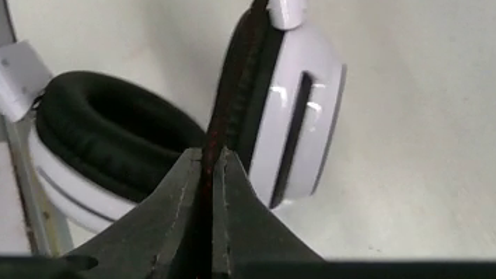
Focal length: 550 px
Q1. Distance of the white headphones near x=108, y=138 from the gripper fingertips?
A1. 112 millimeters away.

